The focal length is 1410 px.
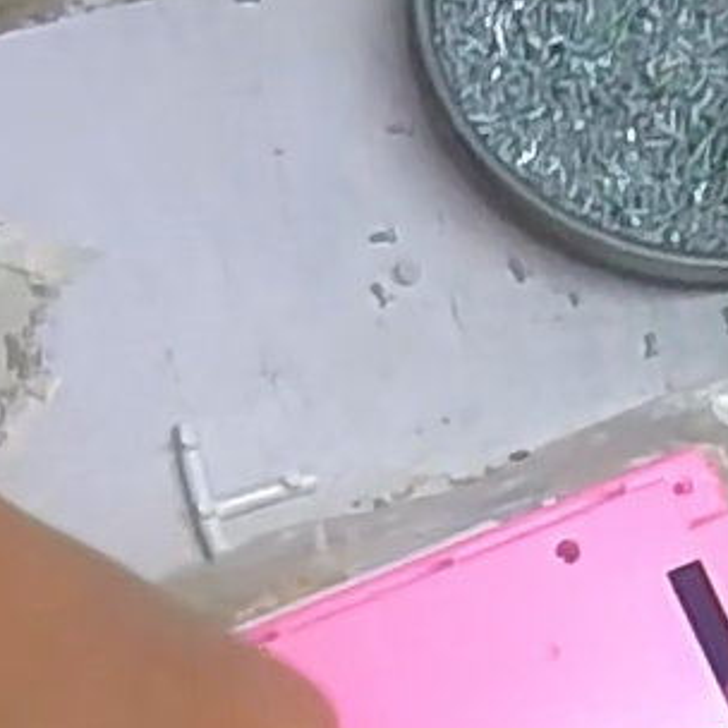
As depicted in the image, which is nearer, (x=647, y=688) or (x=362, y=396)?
(x=647, y=688)

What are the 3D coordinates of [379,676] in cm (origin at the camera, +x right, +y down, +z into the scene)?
(0.3, 5.6, 25.0)

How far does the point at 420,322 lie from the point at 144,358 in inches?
2.57

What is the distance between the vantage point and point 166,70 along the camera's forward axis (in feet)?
1.184

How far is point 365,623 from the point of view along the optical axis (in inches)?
9.98

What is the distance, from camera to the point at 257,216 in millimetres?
346

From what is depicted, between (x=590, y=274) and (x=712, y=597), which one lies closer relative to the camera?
(x=712, y=597)

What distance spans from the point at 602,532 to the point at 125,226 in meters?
0.147

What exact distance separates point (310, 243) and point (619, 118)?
0.081m

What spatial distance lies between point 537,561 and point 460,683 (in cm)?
2.7

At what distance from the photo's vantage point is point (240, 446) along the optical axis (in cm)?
32.6

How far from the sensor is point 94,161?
1.151 feet

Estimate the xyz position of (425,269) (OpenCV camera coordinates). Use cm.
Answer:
(1.5, -2.3, 34.2)

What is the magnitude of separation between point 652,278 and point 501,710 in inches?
5.01

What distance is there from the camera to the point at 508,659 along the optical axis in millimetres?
253

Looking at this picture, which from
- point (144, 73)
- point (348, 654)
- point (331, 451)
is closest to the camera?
point (348, 654)

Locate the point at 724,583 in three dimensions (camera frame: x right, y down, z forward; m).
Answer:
(0.067, 0.041, 0.258)

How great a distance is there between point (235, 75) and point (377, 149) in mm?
41

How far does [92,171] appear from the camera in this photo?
1.148ft

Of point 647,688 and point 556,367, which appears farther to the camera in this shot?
point 556,367

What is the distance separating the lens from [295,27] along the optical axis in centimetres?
36.3

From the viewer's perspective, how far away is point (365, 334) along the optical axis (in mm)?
337

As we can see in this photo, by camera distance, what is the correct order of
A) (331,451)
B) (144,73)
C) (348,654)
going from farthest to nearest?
(144,73) > (331,451) > (348,654)
